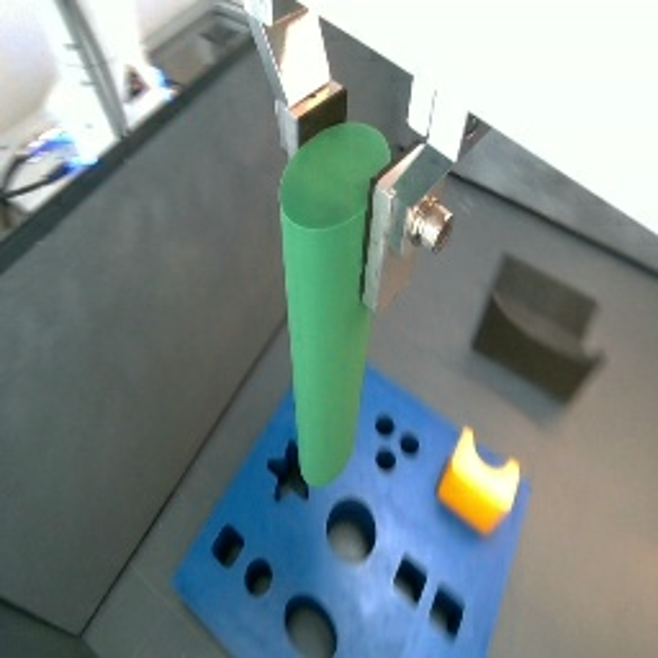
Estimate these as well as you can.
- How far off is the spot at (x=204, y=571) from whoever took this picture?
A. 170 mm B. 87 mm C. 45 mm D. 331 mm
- D.
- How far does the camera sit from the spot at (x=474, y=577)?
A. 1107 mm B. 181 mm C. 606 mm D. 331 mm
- D.
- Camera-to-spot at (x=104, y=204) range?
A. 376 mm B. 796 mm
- A.
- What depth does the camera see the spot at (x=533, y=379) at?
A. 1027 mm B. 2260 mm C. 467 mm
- C.
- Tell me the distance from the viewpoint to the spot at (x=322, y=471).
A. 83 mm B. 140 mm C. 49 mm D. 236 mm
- D.
